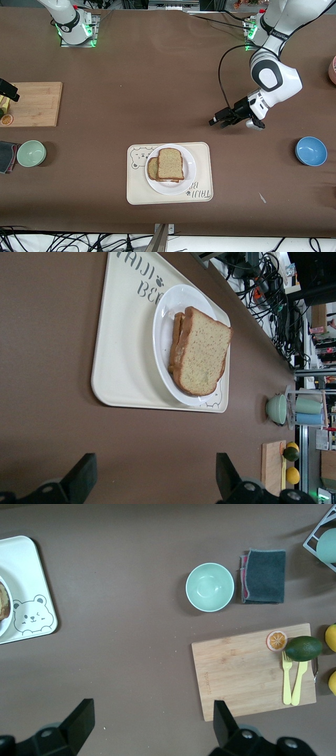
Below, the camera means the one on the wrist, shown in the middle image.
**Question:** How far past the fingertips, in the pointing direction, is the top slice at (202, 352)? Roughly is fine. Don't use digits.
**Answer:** two hundred six millimetres

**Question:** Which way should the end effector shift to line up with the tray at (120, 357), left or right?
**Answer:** left

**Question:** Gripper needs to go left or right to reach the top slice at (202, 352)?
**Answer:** right

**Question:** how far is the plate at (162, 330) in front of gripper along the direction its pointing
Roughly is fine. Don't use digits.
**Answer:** two hundred eleven millimetres

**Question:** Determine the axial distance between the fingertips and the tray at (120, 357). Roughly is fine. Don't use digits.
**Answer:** one hundred thirty-eight millimetres

